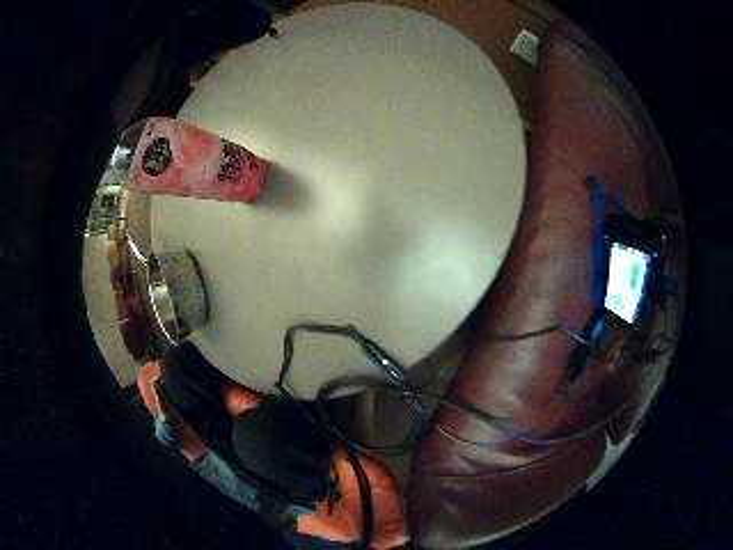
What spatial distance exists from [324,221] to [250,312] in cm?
16.5

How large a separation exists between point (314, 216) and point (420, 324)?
16.1 centimetres

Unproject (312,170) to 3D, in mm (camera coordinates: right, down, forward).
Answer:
(-63, -100, 164)

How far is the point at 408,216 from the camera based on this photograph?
160mm

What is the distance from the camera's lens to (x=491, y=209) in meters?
0.150

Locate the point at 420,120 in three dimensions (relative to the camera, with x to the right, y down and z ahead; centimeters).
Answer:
(5.0, -14.9, 14.0)

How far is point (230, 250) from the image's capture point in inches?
7.58

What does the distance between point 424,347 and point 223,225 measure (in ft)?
1.010

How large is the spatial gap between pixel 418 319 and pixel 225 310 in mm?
274

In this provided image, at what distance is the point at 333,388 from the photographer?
19.7 centimetres

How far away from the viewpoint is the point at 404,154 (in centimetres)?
15.0

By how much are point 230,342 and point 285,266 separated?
0.187 m

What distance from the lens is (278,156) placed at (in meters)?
0.165

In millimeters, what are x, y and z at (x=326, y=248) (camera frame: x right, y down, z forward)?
(-47, -17, 176)

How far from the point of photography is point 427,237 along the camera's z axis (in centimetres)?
16.1

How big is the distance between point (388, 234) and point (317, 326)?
12.9cm

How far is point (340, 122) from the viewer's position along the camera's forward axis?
15.2 cm

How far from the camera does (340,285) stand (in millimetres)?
180
